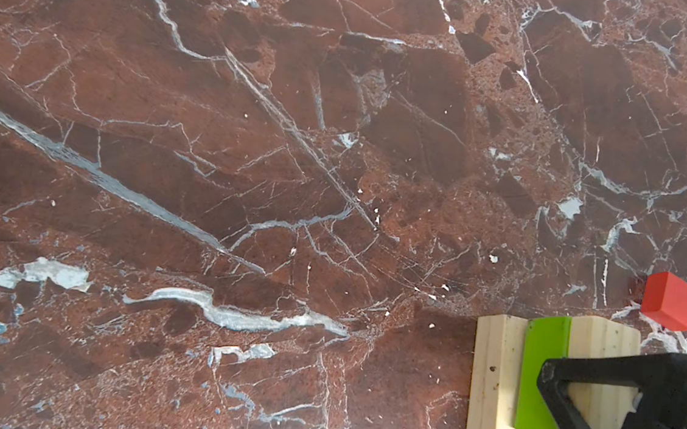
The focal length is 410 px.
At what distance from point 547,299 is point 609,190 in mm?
102

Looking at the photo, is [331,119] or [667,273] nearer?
[331,119]

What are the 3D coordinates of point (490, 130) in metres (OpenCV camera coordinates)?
(0.103, -0.054, 0.314)

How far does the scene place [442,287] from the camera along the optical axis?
0.883ft

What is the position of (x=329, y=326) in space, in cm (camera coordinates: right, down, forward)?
(-0.9, 6.3, 23.9)

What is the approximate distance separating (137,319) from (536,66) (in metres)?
0.330

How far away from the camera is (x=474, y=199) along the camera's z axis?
0.295 m

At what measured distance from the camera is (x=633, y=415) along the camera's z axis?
148mm

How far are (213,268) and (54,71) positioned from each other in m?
0.137

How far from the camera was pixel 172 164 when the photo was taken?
23.6 cm

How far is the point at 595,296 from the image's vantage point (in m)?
0.305

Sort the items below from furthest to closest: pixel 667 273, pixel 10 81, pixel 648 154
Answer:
pixel 648 154, pixel 667 273, pixel 10 81

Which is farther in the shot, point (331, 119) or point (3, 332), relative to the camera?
point (331, 119)

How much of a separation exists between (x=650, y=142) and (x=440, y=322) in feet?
0.785

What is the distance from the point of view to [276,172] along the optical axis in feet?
0.836

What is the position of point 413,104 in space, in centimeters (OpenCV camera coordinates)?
(4.6, -6.9, 29.9)

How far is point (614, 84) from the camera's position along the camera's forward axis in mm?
366

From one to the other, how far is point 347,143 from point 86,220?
161mm

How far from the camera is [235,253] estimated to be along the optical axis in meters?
0.233

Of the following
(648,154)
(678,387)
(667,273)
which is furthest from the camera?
(648,154)

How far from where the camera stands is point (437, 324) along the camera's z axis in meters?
0.261

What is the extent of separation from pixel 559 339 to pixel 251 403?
0.165m
